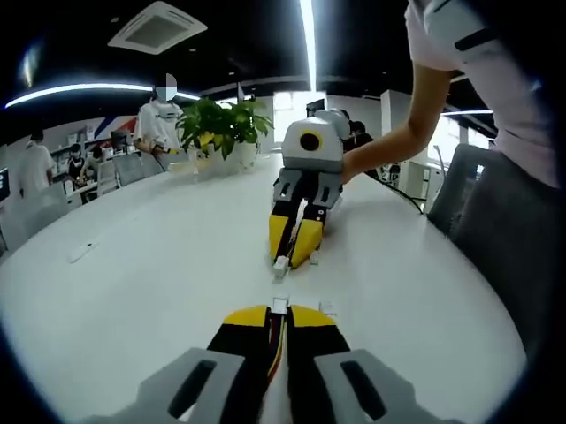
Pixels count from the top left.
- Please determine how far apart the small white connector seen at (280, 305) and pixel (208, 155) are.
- 63.5 centimetres
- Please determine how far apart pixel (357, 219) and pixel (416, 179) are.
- 377.5 centimetres
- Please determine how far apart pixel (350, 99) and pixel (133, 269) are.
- 586.2 centimetres
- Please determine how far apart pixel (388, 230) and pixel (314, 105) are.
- 302.9 centimetres
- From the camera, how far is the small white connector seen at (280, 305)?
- 11.5 centimetres
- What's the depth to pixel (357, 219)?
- 27.6 centimetres
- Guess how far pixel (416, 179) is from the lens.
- 294.4 centimetres
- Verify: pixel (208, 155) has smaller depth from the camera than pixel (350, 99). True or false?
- true
